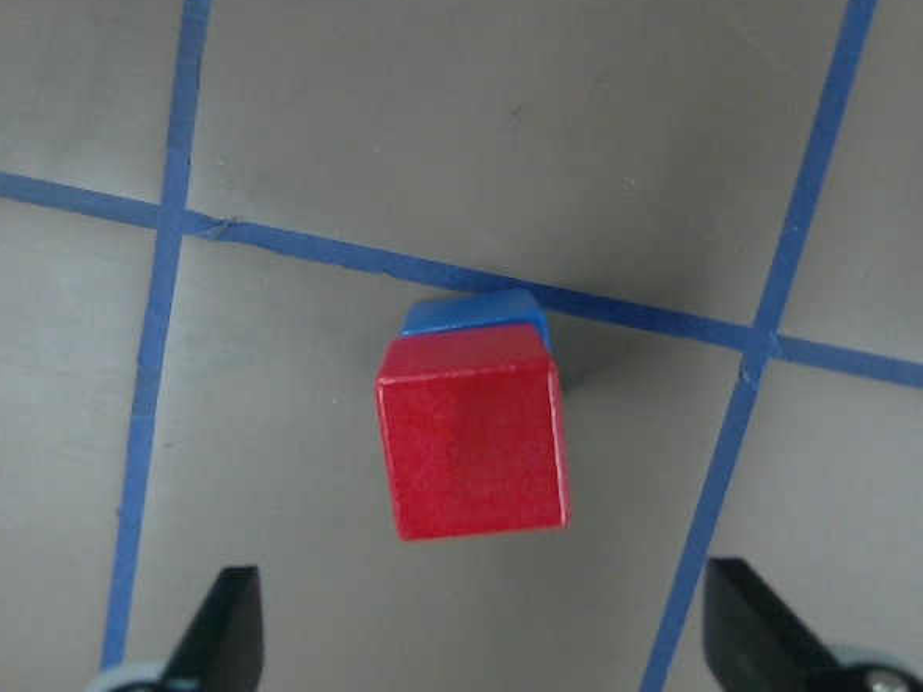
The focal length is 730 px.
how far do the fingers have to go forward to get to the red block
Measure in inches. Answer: Approx. 1.6 inches.
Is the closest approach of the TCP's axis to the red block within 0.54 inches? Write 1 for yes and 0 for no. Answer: 0
